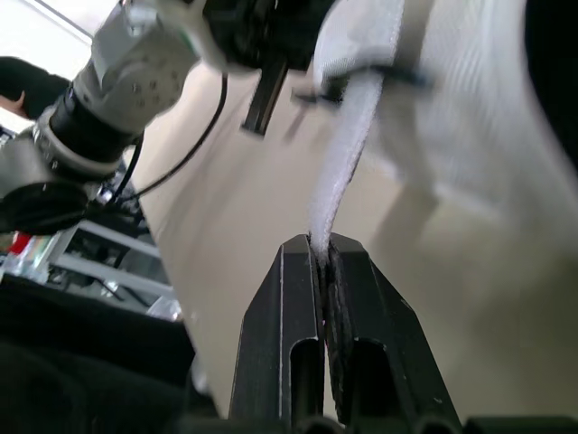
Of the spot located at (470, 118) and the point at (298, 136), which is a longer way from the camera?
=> The point at (298, 136).
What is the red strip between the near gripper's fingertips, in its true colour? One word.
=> White
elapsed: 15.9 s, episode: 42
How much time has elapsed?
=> 15.9 s
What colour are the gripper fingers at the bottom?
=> Black
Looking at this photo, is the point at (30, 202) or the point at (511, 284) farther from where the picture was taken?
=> The point at (30, 202).
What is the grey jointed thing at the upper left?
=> A robot arm
